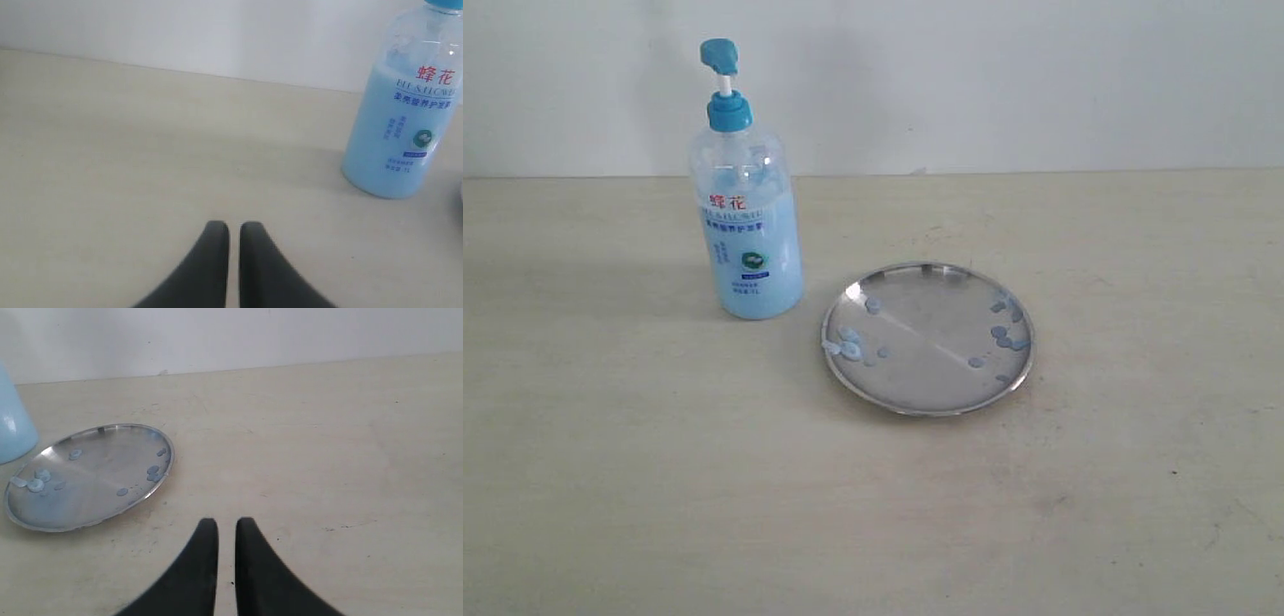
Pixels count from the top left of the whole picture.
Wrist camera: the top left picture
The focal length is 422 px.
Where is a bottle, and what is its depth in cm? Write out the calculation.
Location: (406, 113)
Opposite edges: (374, 64), (458, 96)
Apparent size = sqrt((458 - 374)**2 + (96 - 64)**2) = 90 px
Real size ~ 8.2 cm
Distance = focal length * real size / apparent size = 422 * 8.2 / 90 = 38.4 cm
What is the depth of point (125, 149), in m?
0.475
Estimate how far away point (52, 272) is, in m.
0.324
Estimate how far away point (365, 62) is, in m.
0.664
